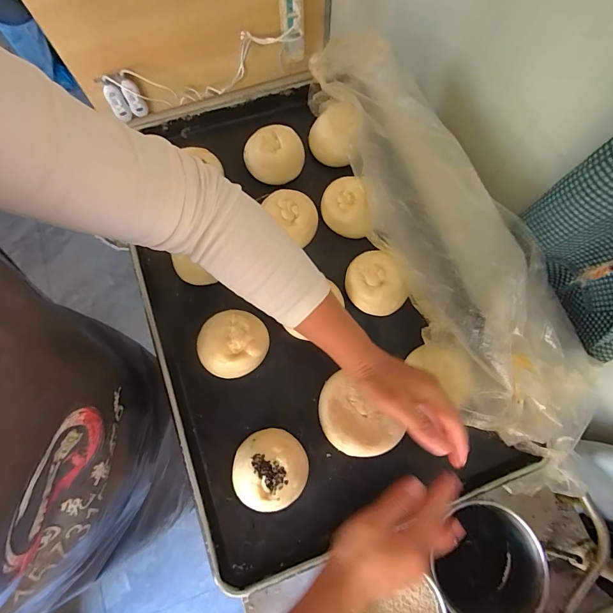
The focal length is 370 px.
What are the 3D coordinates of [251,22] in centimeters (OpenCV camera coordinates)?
(-12.5, -64.1, 82.5)

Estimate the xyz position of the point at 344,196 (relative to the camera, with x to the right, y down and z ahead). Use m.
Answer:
(0.050, -0.144, 0.480)

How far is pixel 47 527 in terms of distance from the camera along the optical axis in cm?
28.6

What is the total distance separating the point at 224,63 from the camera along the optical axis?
894 millimetres

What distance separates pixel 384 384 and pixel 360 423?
0.342 ft

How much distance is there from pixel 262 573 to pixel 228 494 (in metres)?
0.089

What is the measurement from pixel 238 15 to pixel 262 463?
0.927 m

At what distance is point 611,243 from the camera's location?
0.381 meters

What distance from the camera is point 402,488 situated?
317mm

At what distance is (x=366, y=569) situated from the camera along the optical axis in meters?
0.285

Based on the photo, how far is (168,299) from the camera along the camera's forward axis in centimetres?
49.5

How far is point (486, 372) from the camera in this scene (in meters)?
0.389

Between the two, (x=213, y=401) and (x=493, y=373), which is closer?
(x=493, y=373)

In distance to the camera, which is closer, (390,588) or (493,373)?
(390,588)

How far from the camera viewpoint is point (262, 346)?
1.407ft

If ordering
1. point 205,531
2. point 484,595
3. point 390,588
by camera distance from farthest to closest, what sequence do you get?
point 484,595 > point 205,531 > point 390,588

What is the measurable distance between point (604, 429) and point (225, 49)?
1040 mm

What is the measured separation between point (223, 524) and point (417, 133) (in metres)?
0.519

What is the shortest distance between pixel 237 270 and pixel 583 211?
367 mm

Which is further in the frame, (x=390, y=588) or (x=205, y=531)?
(x=205, y=531)

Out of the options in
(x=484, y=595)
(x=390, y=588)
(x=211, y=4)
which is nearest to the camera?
(x=390, y=588)

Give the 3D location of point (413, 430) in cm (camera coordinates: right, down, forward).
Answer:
(9.2, 10.7, 31.6)

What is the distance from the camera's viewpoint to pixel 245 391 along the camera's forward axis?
479mm
